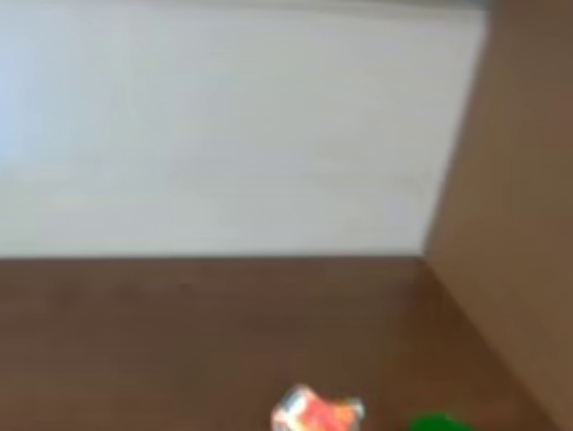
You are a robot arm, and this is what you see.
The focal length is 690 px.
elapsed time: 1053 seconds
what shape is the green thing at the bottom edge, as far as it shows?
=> the part that shows is a low, rounded bump.
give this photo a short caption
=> blurry corner of a brown surface
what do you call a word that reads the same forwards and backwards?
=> it's called a palindrome.
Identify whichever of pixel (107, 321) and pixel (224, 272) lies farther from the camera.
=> Pixel (224, 272)
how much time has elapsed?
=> 1053 seconds have elapsed.
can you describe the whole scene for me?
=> it's a blurry view of a dark brown flat surface with a pale white panel behind it and a brown panel along the right side. at the bottom edge there's a small shiny item in red, orange and white, and part of something bright green.
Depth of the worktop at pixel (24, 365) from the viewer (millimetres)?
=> 736 mm
